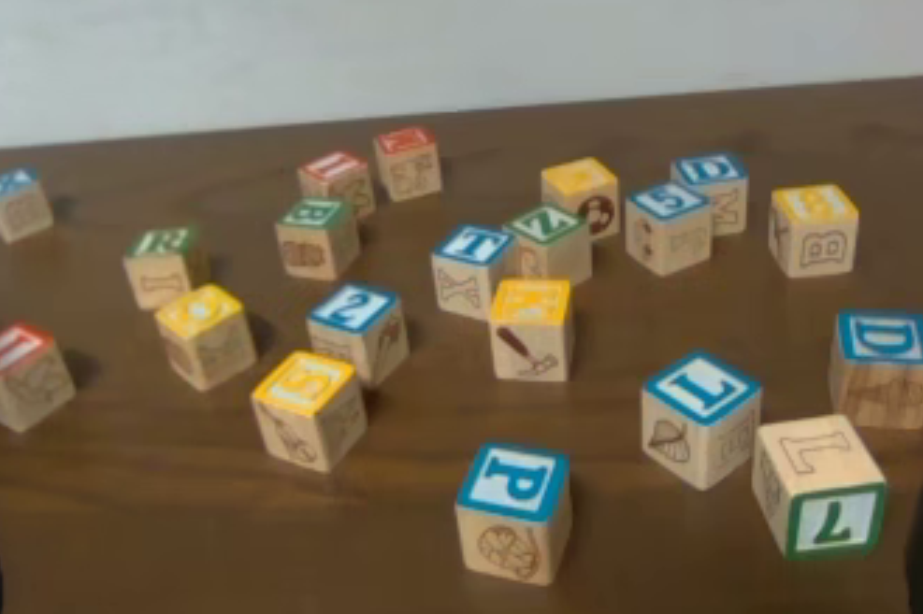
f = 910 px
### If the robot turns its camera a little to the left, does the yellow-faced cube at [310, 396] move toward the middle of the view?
yes

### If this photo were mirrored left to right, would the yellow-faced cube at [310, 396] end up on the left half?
no

